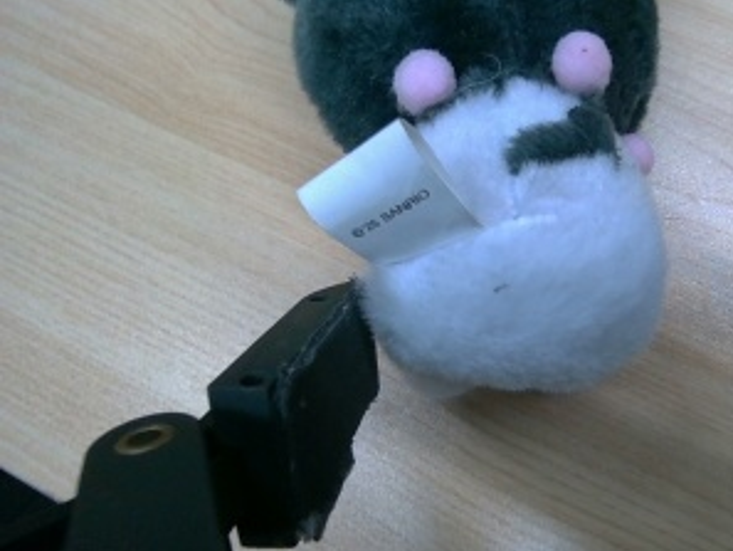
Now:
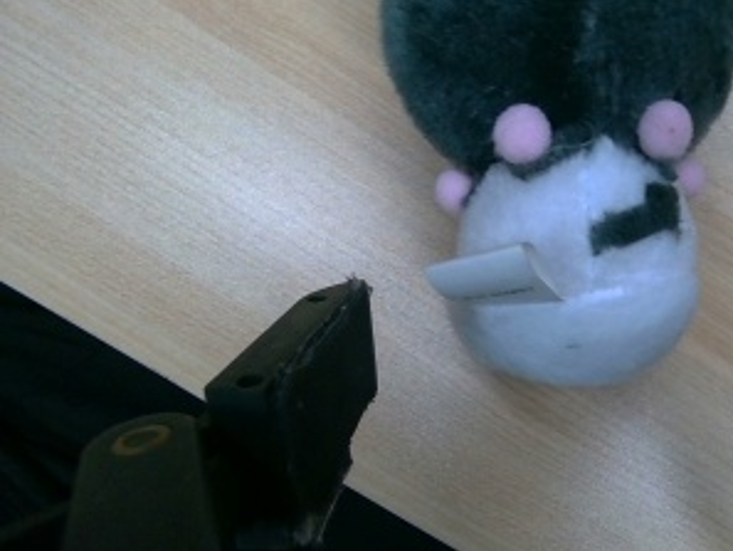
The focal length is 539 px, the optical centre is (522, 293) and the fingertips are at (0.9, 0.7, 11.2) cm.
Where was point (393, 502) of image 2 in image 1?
out of view
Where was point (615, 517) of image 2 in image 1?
out of view
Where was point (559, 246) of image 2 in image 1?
[468, 167]
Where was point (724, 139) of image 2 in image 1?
[676, 144]
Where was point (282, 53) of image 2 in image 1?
[225, 133]
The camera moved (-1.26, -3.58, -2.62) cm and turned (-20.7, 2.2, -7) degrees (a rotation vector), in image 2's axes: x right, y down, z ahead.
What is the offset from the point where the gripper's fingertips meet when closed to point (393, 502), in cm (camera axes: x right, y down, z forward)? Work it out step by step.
In image 1: out of view, so can't triangulate
Depth ≈ 16.0 cm
Right of the camera = (x − centre x) × depth ÷ focal length = (393 − 522) × 16.0 ÷ 539 = -3.8 cm
Down from the camera = (y − centre y) × depth ÷ focal length = (502 − 293) × 16.0 ÷ 539 = 6.2 cm
From the fingertips = (right, down, depth) − fingertips = (-3.8, 6.2, 16.0) − (0.9, 0.7, 11.2) = (-4.7, 5.5, 4.8) cm
Would the fingertips close on that exact spot? no
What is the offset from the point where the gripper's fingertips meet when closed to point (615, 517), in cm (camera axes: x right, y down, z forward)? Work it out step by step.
In image 1: out of view, so can't triangulate
Depth ≈ 15.7 cm
Right of the camera = (x − centre x) × depth ÷ focal length = (615 − 522) × 15.7 ÷ 539 = 2.7 cm
Down from the camera = (y − centre y) × depth ÷ focal length = (517 − 293) × 15.7 ÷ 539 = 6.5 cm
From the fingertips = (right, down, depth) − fingertips = (2.7, 6.5, 15.7) − (0.9, 0.7, 11.2) = (1.8, 5.8, 4.5) cm
Would the fingertips close on that exact spot? no
